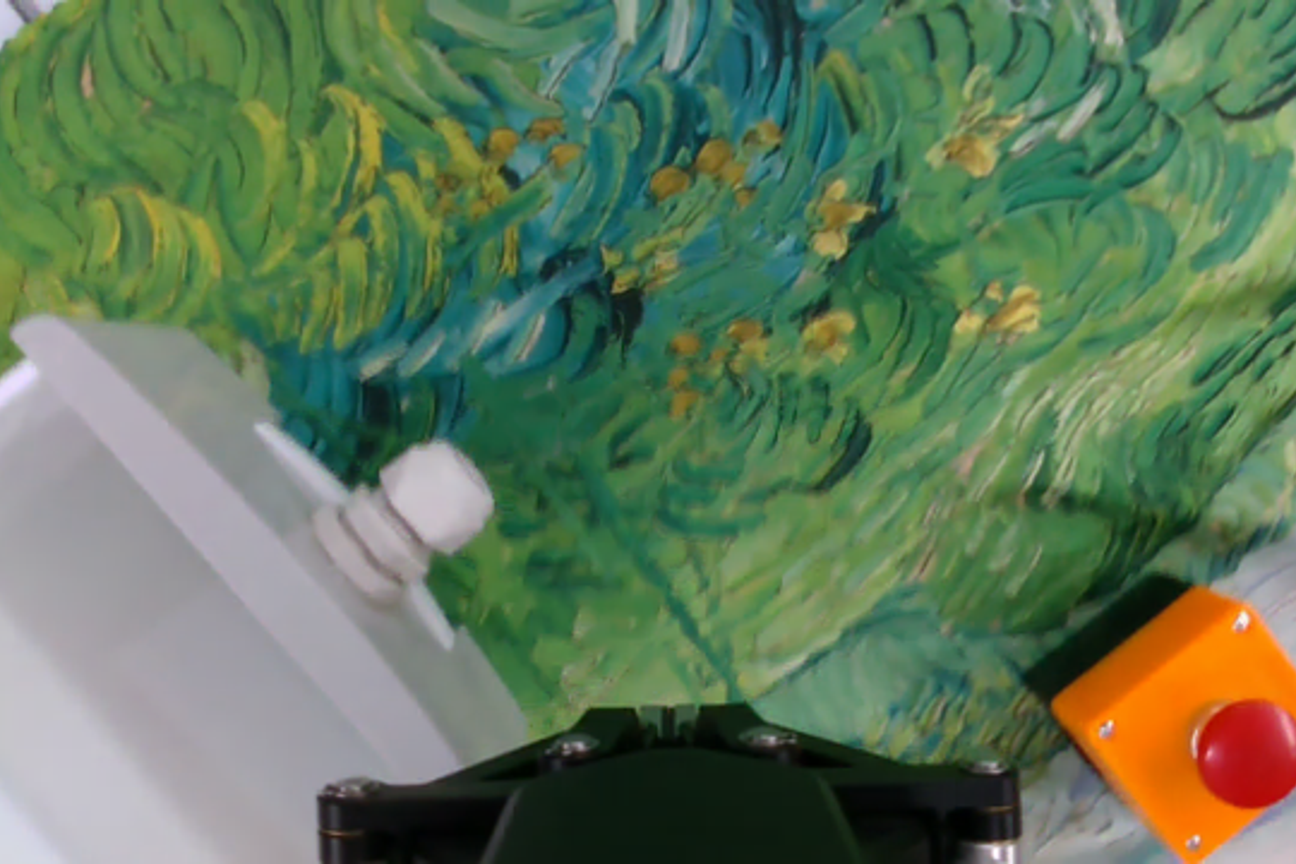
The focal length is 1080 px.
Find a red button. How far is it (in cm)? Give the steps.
Position in the image: (1218, 726)
Endpoints: (1212, 792), (1290, 714)
Span in pixels = √((1290 - 1212)² + (792 - 714)²) = 110 px
Real span ≈ 3.8 cm
Distance from the camera = focal length · real span / span in pixels = 1080 · 3.8 / 110 = 37.3 cm
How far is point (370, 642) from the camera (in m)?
0.250
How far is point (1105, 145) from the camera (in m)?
0.442
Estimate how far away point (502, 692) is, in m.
0.339
